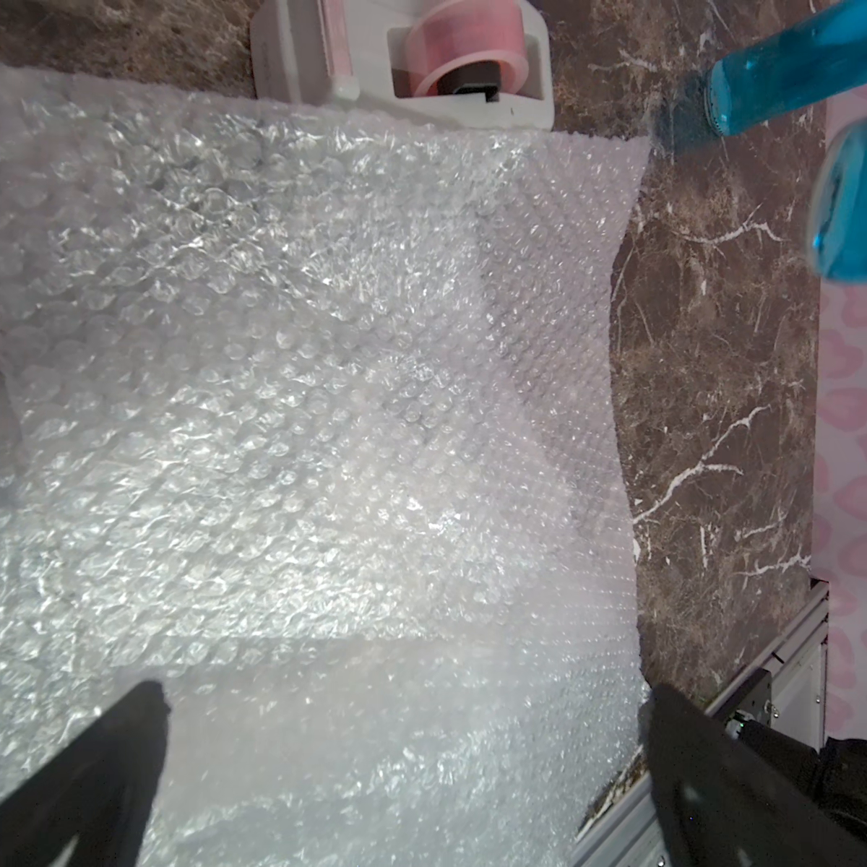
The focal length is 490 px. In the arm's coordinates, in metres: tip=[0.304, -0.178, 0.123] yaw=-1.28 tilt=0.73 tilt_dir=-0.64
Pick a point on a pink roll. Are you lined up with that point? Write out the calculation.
Pink roll: at (469, 31)
Going straight down, the gripper lands at: (232, 561)
Gap right in the image ≈ 0.067 m
Gap up in the image ≈ 0.176 m
Image right, in the arm's axes = (cos(yaw), sin(yaw)) = (cos(-1.28), sin(-1.28)) = (0.287, -0.958)
Image up, in the arm's axes = (-sin(yaw), cos(yaw)) = (0.958, 0.287)
Move = gap right * image right + gap up * image up = 0.067 * (0.287, -0.958) + 0.176 * (0.958, 0.287) = (0.188, -0.014) m
Target = tip + move = (0.304, -0.178) + (0.188, -0.014) = (0.492, -0.192) m
Length of the move = sqrt(0.188^2 + (-0.014)^2) = 0.189 m
Lined up (within 0.02 m)? 0.189 >= 0.02, so no
